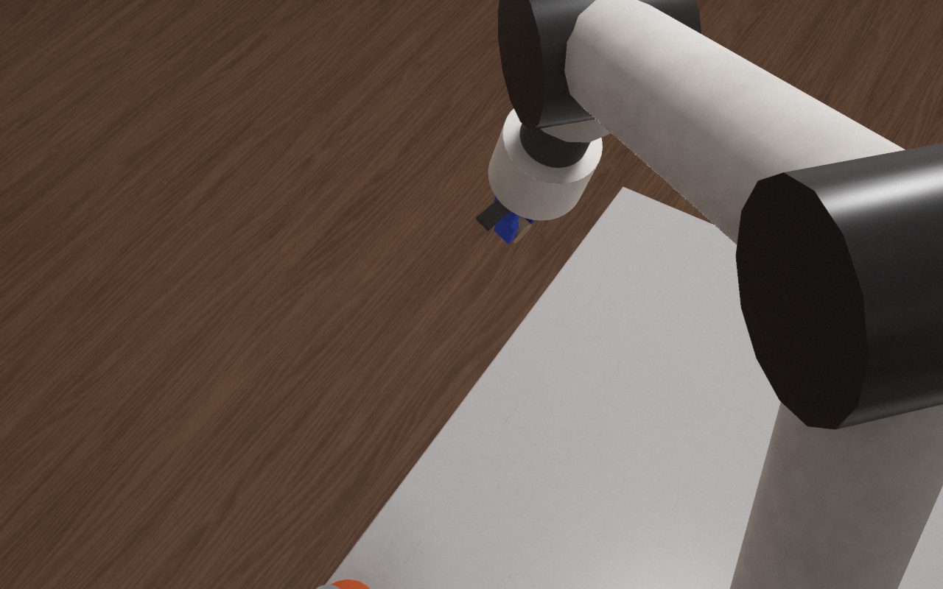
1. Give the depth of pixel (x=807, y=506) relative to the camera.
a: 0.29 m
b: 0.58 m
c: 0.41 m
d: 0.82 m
b
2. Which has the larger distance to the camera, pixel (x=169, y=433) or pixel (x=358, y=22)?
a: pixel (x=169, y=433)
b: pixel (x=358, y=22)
b
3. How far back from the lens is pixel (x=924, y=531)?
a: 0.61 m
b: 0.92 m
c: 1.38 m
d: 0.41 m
c
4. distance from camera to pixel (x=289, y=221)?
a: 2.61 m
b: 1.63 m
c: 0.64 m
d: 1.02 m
a
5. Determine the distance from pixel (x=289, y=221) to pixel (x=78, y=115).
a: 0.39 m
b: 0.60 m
b
